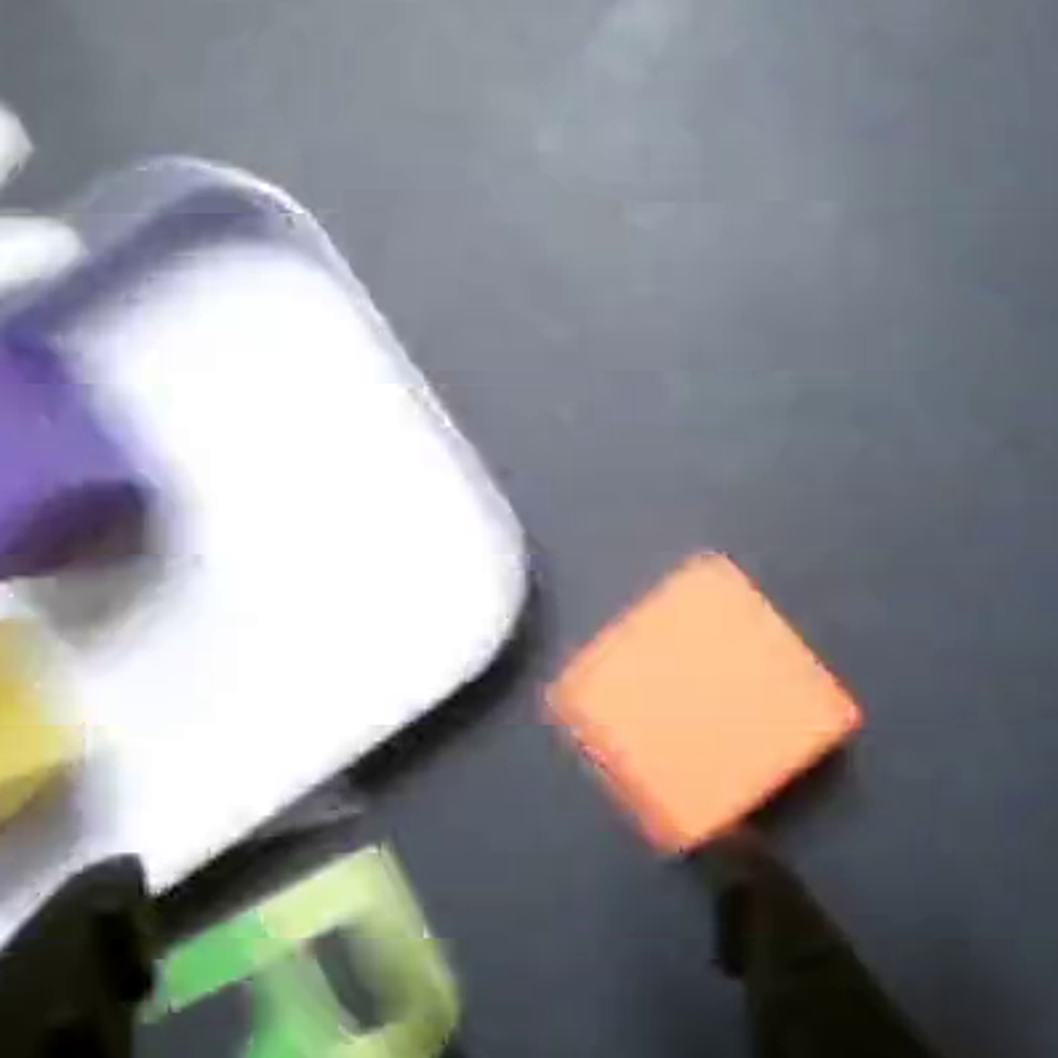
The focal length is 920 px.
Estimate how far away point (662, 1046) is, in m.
0.154
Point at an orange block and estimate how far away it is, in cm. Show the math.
Location: (696, 702)
Endpoints: (609, 779), (789, 629)
Size in pixels = sqrt((789 - 609)^2 + (779 - 629)^2) = 234 px
Physical size ≈ 3.2 cm
Depth = focal length * physical size / size in pixels = 920 * 3.2 / 234 = 12.6 cm
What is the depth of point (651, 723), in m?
0.123
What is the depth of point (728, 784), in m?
0.123
